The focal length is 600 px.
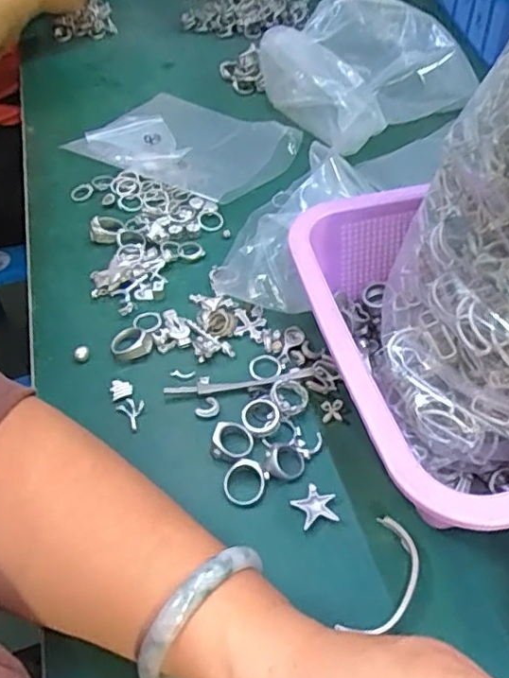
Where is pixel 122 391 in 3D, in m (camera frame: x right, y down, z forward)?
(-0.085, 0.034, 0.386)

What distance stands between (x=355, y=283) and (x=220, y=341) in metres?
0.101

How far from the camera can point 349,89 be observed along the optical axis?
1.641 feet

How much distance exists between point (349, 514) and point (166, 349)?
16.2 centimetres

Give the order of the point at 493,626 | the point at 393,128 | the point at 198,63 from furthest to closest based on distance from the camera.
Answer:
the point at 198,63 > the point at 393,128 > the point at 493,626

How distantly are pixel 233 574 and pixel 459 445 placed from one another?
0.128 m

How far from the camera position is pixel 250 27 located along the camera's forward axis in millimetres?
771

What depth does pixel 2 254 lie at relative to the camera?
34.95 inches

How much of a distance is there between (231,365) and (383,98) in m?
0.304

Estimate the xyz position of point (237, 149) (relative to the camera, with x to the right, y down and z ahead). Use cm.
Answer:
(-1.6, -18.5, 57.8)

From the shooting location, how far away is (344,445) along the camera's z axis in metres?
0.362

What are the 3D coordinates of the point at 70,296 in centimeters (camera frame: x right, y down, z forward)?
(-13.7, -3.2, 44.2)

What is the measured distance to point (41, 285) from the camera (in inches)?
17.92

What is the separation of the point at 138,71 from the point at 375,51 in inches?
10.28

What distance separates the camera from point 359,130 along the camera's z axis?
0.528 meters

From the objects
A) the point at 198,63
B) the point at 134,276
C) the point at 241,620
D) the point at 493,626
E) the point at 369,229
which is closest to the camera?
the point at 241,620

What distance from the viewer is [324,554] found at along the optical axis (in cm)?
31.9

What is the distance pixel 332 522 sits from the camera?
331 millimetres

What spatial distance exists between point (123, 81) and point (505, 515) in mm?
606

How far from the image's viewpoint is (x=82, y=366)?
402mm

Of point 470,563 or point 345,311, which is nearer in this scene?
point 470,563

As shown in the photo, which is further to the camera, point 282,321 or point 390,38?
point 390,38

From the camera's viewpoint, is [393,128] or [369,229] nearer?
[369,229]
